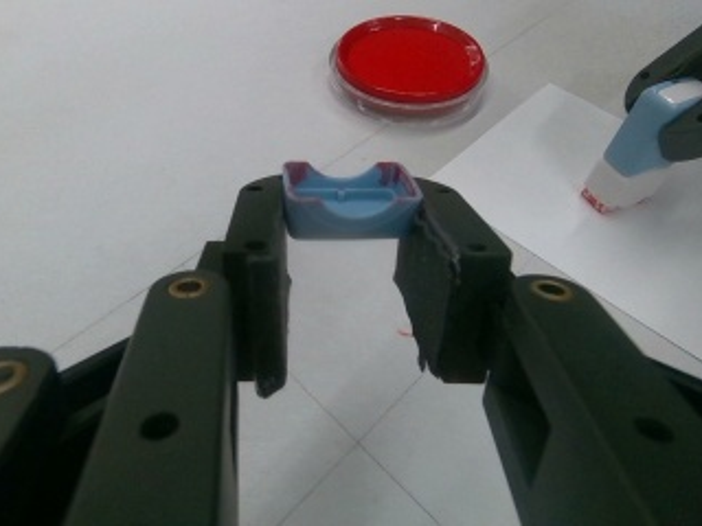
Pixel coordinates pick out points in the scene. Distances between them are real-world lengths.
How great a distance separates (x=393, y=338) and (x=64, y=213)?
0.14m

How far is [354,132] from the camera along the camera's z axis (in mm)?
230

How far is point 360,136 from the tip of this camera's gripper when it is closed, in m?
0.13

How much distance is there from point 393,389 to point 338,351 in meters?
0.02

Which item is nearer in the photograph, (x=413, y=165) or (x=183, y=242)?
(x=183, y=242)

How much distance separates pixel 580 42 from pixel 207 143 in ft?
0.74

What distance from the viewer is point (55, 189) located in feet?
0.65

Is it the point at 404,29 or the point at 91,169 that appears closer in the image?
the point at 91,169

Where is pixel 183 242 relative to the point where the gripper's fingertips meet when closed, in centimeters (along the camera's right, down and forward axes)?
(-6.3, -0.4, 7.7)

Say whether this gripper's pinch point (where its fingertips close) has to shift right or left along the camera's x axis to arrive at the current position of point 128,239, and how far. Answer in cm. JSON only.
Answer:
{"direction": "left", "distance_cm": 8.5}

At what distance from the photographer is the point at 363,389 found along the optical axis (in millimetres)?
155

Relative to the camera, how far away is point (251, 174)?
0.21 m

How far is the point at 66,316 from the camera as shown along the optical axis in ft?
0.53

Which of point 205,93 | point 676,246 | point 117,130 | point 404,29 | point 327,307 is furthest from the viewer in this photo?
point 404,29

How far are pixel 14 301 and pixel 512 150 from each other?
21.9 cm

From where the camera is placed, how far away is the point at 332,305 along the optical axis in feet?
0.57

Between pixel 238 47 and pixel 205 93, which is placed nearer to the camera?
pixel 205 93

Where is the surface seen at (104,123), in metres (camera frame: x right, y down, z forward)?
(-0.122, -0.069, 0.225)

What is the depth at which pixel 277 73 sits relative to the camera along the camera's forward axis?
25.7 cm

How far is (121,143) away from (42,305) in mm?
90

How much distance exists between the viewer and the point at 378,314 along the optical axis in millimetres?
172

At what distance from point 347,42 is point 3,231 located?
0.19 metres

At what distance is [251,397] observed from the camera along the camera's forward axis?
0.15 metres

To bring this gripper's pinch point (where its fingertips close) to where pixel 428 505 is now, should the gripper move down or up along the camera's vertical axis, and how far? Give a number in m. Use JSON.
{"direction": "down", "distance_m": 0.073}

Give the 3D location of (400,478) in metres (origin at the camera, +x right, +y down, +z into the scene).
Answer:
(0.014, 0.063, 0.140)

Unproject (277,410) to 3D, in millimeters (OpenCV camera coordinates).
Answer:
(-23, 47, 148)

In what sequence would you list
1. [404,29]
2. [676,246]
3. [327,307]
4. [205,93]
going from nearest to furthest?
[327,307]
[676,246]
[205,93]
[404,29]
